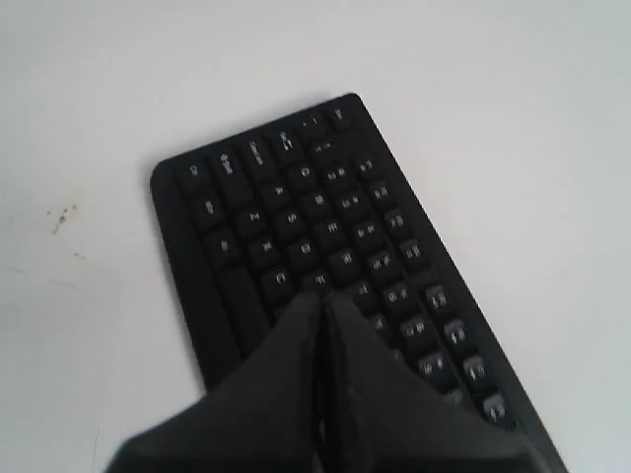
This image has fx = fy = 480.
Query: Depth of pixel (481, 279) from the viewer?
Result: approximately 287 mm
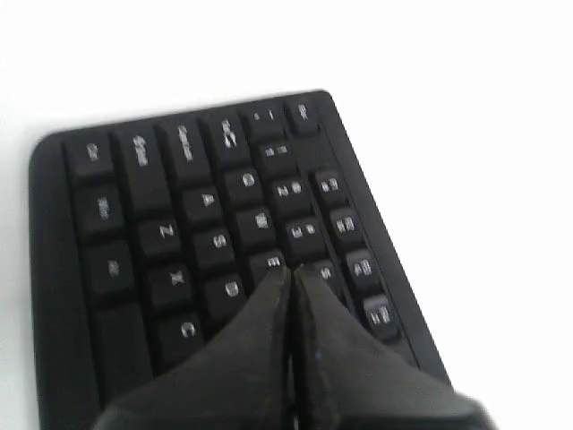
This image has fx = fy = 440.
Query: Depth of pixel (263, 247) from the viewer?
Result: approximately 180 mm
